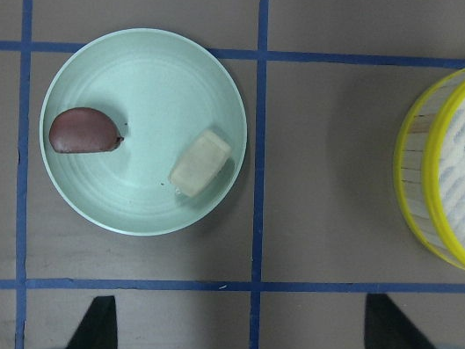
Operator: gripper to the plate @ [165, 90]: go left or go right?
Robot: left
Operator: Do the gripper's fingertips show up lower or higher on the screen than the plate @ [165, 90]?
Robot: lower
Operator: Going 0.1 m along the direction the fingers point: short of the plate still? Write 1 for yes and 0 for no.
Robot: 1
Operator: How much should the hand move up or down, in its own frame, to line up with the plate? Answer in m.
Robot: up by 0.098
